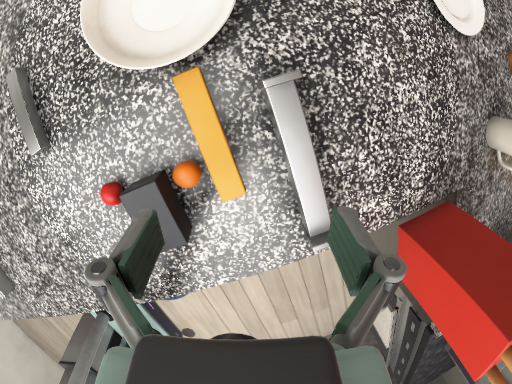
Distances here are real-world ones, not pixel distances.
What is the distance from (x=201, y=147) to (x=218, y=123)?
0.04m

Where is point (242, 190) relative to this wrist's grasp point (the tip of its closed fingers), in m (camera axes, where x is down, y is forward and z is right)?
(-0.021, 0.196, -0.012)

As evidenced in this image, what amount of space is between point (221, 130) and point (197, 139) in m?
0.03

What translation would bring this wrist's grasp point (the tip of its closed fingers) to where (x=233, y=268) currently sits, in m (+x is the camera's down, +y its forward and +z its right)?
(0.112, 0.272, -0.032)

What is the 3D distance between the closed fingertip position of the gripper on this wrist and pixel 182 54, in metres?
0.21

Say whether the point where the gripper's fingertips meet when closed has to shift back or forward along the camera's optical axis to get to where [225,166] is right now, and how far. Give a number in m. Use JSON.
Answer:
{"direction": "forward", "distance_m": 0.181}

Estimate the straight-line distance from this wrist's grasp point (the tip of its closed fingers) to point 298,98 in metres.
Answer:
0.19

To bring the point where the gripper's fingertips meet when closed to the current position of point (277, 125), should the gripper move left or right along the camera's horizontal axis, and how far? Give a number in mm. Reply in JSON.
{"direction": "right", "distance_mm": 31}

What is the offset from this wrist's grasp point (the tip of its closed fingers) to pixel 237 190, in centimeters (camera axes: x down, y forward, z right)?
(-2.1, 19.5, -1.9)

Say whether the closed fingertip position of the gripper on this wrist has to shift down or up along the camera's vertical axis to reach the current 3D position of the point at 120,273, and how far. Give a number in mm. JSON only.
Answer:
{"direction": "down", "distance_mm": 18}

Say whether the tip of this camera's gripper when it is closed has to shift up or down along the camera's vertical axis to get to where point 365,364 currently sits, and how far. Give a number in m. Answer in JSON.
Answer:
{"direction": "down", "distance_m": 0.021}

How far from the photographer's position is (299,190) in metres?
0.31

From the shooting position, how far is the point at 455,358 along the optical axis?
0.63 metres

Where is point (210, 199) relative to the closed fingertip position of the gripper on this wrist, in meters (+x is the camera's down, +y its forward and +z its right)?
(-0.008, 0.220, -0.060)

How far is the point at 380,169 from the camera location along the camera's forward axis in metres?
0.36

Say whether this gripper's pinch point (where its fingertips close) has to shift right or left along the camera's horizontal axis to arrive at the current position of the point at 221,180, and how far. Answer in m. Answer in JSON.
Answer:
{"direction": "left", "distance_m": 0.039}

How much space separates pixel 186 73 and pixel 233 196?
6.80 inches

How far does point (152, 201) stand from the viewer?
0.29m

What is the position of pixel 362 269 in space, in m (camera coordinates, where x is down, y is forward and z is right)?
(0.033, 0.094, 0.045)

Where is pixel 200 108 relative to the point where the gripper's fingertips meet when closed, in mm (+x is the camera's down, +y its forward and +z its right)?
(-122, 150, -62)
